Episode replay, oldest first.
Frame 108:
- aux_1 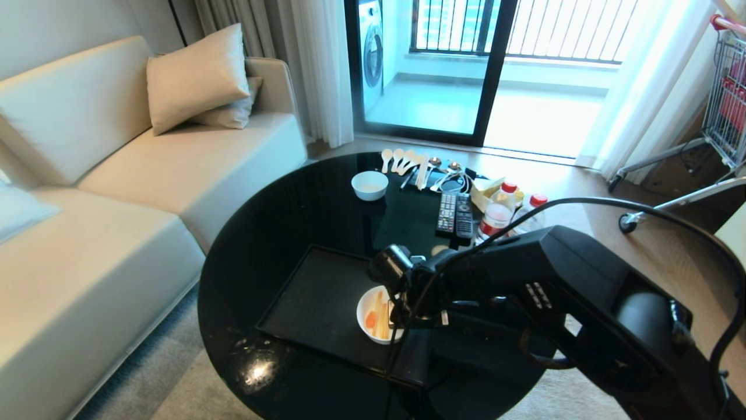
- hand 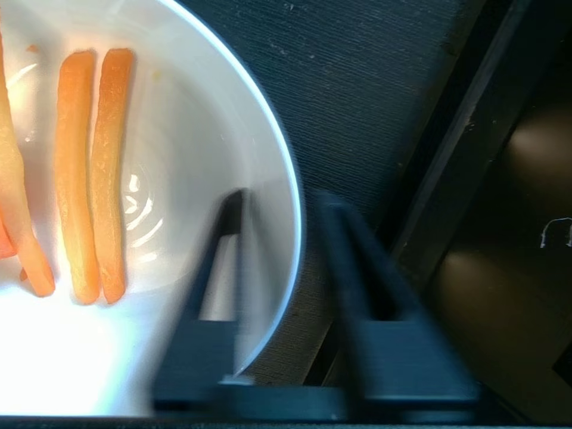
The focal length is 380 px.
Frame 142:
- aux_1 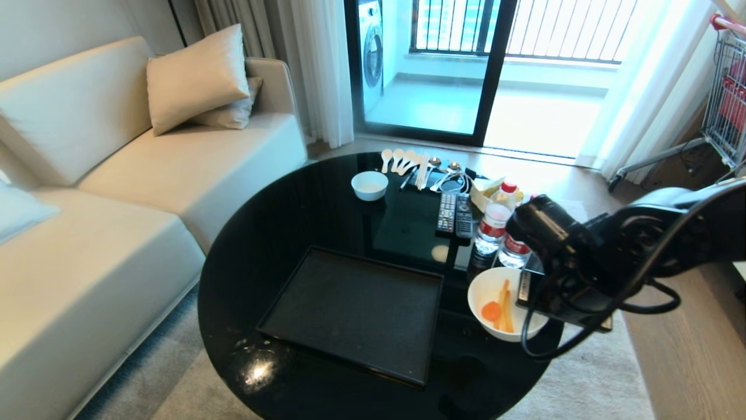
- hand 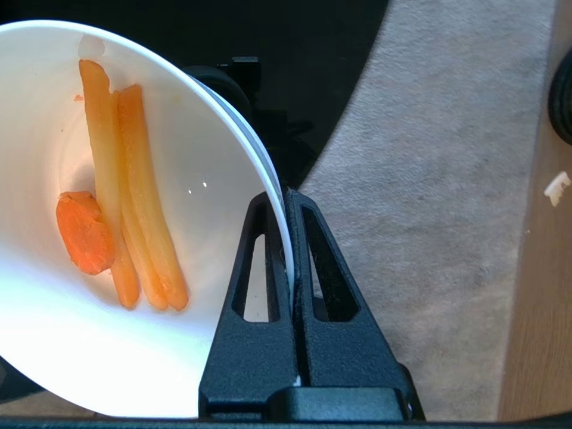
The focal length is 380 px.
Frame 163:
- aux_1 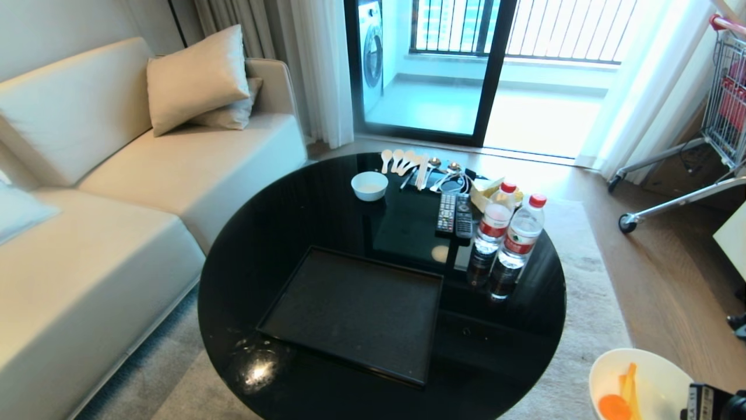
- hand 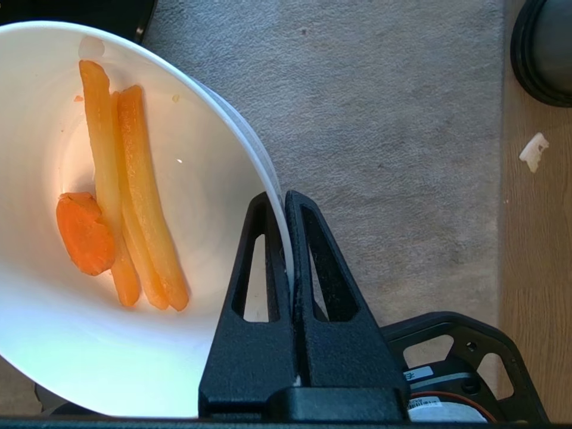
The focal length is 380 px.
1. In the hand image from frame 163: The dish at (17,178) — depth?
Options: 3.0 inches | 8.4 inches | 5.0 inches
5.0 inches
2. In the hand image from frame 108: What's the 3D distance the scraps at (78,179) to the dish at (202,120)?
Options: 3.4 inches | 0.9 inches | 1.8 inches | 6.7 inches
1.8 inches
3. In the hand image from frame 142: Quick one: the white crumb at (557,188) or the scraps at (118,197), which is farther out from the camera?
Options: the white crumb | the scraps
the white crumb
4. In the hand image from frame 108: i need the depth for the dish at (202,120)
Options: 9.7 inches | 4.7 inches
4.7 inches
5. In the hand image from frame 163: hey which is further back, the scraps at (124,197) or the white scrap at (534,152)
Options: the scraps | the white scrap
the white scrap
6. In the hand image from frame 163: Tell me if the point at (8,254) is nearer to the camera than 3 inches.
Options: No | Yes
No
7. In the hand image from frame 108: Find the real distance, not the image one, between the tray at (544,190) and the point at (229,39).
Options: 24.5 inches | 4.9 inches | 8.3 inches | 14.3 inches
4.9 inches
